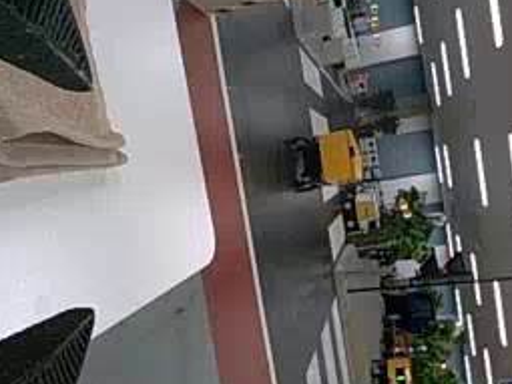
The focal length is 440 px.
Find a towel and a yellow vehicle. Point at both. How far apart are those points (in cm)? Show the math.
Towel: pixel (21, 127), depth ≈ 25.9 cm
Yellow vehicle: pixel (328, 157), depth ≈ 485.7 cm
Difference in the image plane ≈ 93.1 cm
Depth difference = 485.7 − 25.9 = 459.8 cm
Distance = √(difference in the image plane² + depth difference²) = √(93.1² + 459.8²) = 469.1 cm
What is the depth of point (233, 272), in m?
2.908
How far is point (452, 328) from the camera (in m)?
13.017
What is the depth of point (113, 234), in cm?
40.8
